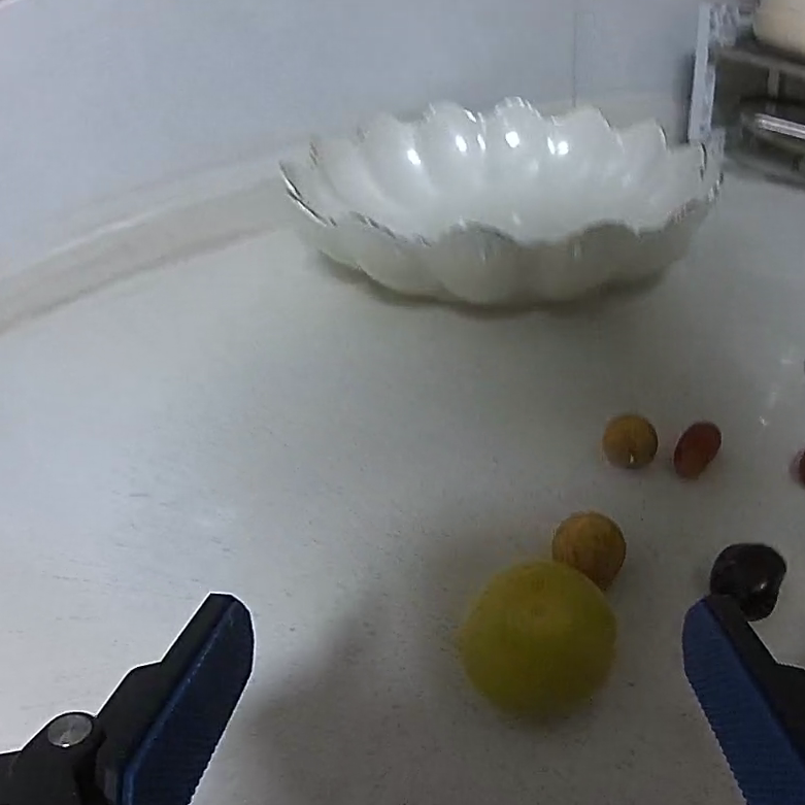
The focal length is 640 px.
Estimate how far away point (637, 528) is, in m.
0.243
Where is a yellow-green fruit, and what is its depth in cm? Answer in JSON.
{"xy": [539, 635], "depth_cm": 16.7}
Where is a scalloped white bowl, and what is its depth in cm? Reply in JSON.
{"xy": [500, 207], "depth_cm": 46.9}
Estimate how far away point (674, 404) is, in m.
0.297
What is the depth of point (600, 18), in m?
0.510
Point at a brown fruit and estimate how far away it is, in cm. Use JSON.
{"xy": [591, 542], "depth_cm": 21.3}
